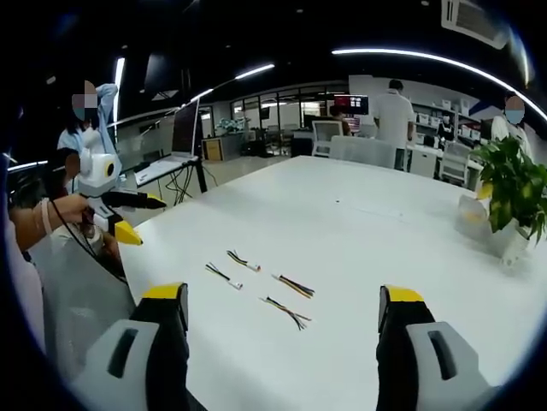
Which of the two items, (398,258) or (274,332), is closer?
(274,332)

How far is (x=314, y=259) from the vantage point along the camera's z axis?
342 mm

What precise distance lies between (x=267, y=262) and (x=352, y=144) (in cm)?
100.3

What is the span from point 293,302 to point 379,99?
274.6 centimetres

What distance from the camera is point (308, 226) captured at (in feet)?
1.463

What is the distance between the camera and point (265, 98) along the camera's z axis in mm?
5307

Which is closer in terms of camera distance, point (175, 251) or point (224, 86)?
point (175, 251)

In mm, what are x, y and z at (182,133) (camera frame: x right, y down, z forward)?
(-441, -340, 673)

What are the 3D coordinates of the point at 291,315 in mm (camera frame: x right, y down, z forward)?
(16, 160, 235)

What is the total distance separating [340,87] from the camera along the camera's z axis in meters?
4.513

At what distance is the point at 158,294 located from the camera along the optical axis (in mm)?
78

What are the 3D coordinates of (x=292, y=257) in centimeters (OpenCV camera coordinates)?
(2.5, 9.7, 35.1)

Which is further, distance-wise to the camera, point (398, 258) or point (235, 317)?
point (398, 258)

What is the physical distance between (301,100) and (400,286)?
6095mm

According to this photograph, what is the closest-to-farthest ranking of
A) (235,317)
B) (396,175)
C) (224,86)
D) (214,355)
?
(214,355) → (235,317) → (396,175) → (224,86)

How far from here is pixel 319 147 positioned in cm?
255.9

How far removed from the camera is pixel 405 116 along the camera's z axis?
174.9 centimetres

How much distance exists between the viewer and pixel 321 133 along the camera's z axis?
2.472 m

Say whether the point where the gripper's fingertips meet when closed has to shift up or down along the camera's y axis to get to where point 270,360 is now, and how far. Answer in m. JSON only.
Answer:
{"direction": "down", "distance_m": 0.141}

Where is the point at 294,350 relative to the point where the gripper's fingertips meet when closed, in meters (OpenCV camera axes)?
(0.007, 0.132, 0.055)

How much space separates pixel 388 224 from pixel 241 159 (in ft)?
16.061

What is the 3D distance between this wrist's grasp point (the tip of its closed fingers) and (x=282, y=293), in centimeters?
16.9

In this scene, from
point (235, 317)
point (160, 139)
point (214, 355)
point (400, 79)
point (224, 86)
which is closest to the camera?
point (214, 355)

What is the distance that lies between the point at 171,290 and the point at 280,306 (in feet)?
0.677

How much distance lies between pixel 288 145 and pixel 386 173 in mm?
4665

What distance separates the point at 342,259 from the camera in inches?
13.14

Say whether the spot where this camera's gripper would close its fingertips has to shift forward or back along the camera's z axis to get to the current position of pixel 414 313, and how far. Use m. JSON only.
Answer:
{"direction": "back", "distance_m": 0.070}
